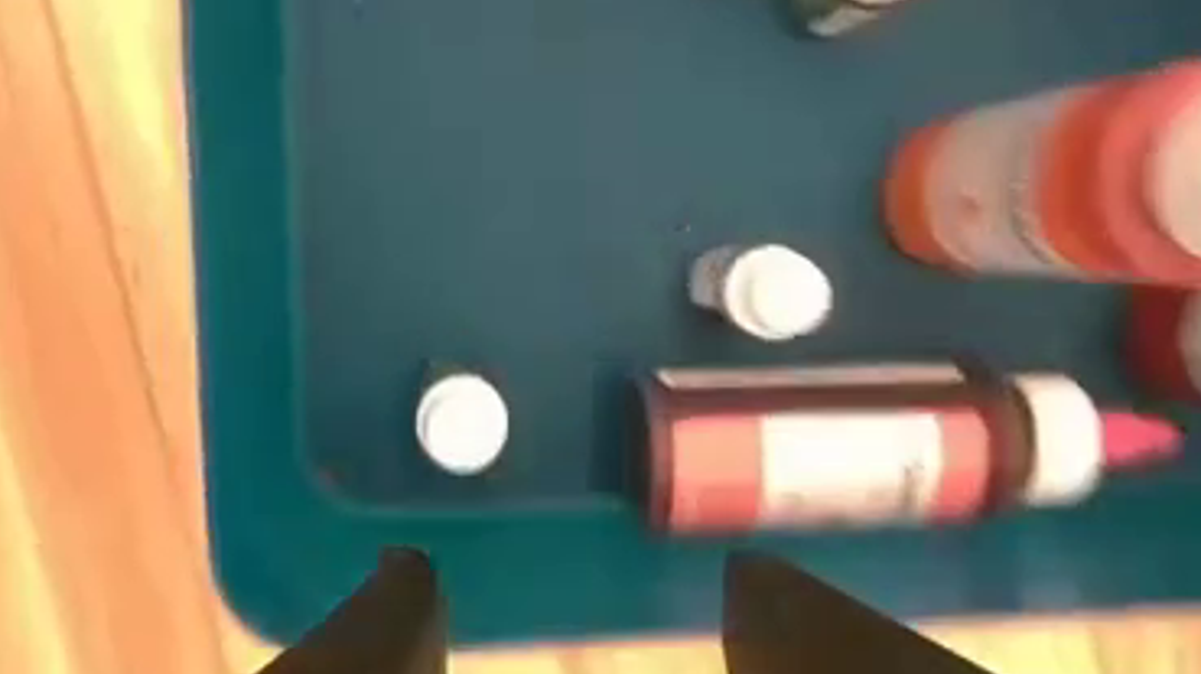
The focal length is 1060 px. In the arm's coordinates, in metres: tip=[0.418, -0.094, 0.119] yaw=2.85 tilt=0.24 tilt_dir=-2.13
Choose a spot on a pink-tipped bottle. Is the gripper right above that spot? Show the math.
Pink-tipped bottle: pixel (873, 450)
Where the gripper would land: (502, 430)
Gap right in the image ≈ 0.074 m
Gap up in the image ≈ -0.003 m
Image right, in the arm's axes = (cos(yaw), sin(yaw)) = (cos(2.85), sin(2.85)) = (-0.958, 0.287)
Image up, in the arm's axes = (-sin(yaw), cos(yaw)) = (-0.287, -0.958)
Move = gap right × image right + gap up × image up = 0.074 × (-0.958, 0.287) + (-0.003) × (-0.287, -0.958) = (-0.070, 0.024) m
New position = tip + move = (0.418, -0.094) + (-0.070, 0.024) = (0.348, -0.070) m
Distance to move = √((-0.070)² + 0.024²) = 0.074 m
Lined up (within 0.02 m)? 0.074 ≥ 0.02, so no
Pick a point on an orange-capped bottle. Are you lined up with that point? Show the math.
Orange-capped bottle: pixel (1134, 167)
Where the gripper would land: (502, 430)
Gap right in the image ≈ 0.094 m
Gap up in the image ≈ 0.049 m
Image right, in the arm's axes = (cos(yaw), sin(yaw)) = (cos(2.85), sin(2.85)) = (-0.958, 0.287)
Image up, in the arm's axes = (-sin(yaw), cos(yaw)) = (-0.287, -0.958)
Move = gap right × image right + gap up × image up = 0.094 × (-0.958, 0.287) + 0.049 × (-0.287, -0.958) = (-0.104, -0.020) m
New position = tip + move = (0.418, -0.094) + (-0.104, -0.020) = (0.314, -0.114) m
Distance to move = √((-0.104)² + (-0.020)²) = 0.106 m
Lined up (within 0.02 m)? 0.106 ≥ 0.02, so no
